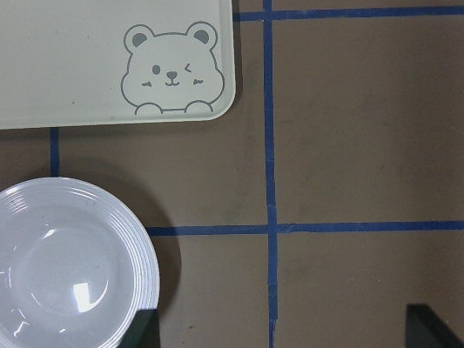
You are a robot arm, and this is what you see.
[request] Does the empty white round plate @ (57, 277) lie closer than 6.5in to the tips of the claw? Answer yes or no.
[reply] no
